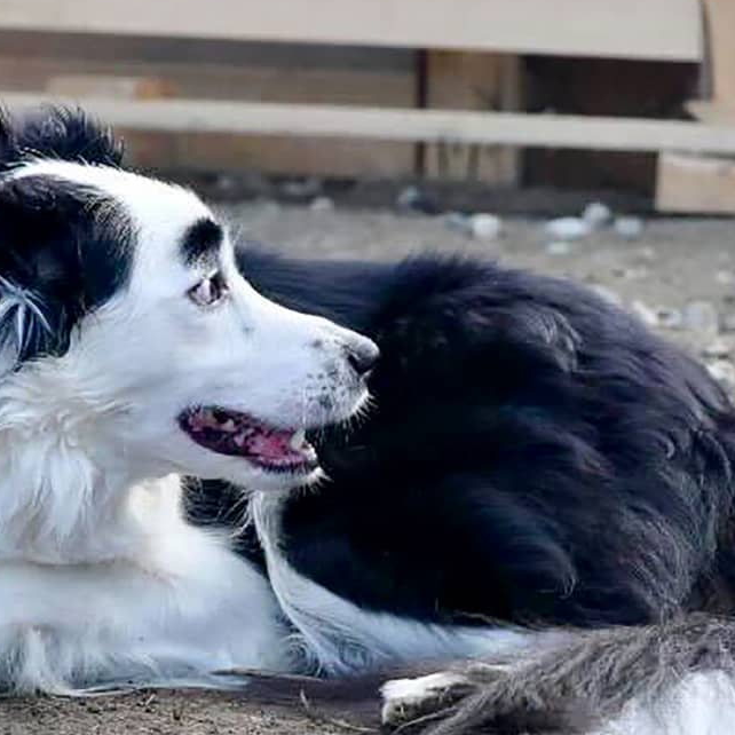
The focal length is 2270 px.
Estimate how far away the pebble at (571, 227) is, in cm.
866.4
